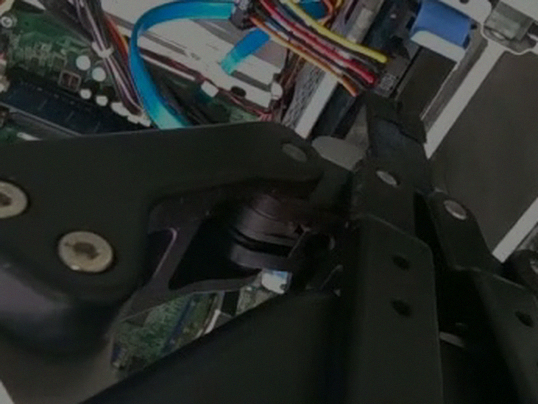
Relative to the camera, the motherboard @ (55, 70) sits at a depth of 35 cm.
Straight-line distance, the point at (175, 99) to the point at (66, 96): 9 cm.
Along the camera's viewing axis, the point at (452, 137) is 34 cm out.
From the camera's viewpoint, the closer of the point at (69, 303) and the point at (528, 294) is the point at (69, 303).
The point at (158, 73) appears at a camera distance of 30 cm.
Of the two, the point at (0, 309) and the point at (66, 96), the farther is the point at (66, 96).
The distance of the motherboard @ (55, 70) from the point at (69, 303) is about 31 cm.
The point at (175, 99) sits 30 cm from the camera.
